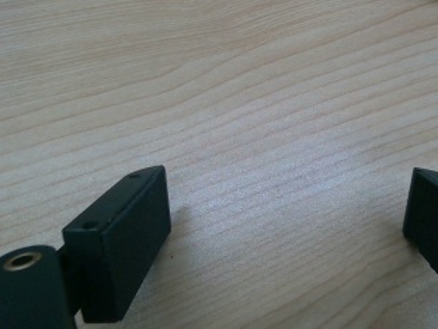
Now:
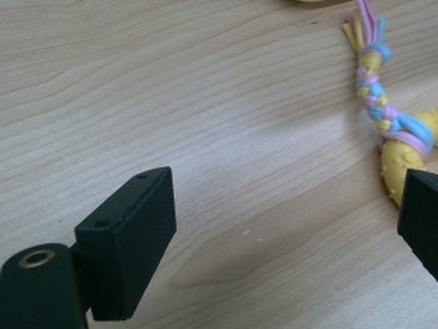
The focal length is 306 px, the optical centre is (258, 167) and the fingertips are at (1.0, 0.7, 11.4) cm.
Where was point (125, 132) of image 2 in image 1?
[256, 140]
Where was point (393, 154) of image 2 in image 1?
out of view
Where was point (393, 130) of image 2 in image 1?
out of view
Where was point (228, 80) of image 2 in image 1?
[384, 81]
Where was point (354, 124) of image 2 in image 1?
out of view
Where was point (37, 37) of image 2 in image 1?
[152, 29]
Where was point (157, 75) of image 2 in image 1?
[293, 72]
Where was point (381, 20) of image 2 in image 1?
out of view
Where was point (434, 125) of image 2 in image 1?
out of view
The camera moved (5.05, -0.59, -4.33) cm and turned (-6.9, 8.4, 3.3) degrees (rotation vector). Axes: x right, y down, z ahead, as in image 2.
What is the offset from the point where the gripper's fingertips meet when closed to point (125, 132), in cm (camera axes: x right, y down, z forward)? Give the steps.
Match in image 1: (256, 140)
Lens distortion: small
Without the rotation = (256, 140) rotated by (6.9, -8.4, -3.3) degrees = (208, 103)
Disparity in x = 208 − 125 = 83 px
Pixels from centre = 208 − 258 = -50 px
Depth = (focal length × move right − pixels from centre × move ahead) / disparity = (306 × 5.05 − (-50) × (-4.33)) / 83 = (1545.3 − 216.5) / 83 = 1328.8 / 83 = 16.0 cm
Right of the camera = (x − centre x) × depth / focal length = (125 − 258) × 16.0 / 306 = -7.0 cm
Down from the camera = (y − centre y) × depth / focal length = (132 − 167) × 16.0 / 306 = -1.8 cm
From the fingertips = (right, down, depth) − fingertips = (-7.0, -1.8, 16.0) − (1.0, 0.7, 11.4) = (-8.0, -2.5, 4.6) cm
Would the fingertips close on that exact spot? no
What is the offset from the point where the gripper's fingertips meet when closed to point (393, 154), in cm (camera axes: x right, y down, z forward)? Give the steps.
Match in image 1: out of view, so can't triangulate
Depth by eye ≈ 15.0 cm
Right of the camera = (x − centre x) × depth / focal length = (393 − 258) × 15.0 / 306 = 6.6 cm
Down from the camera = (y − centre y) × depth / focal length = (154 − 167) × 15.0 / 306 = -0.6 cm
From the fingertips = (right, down, depth) − fingertips = (6.6, -0.6, 15.0) − (1.0, 0.7, 11.4) = (5.6, -1.3, 3.6) cm
Would the fingertips close on that exact spot? no
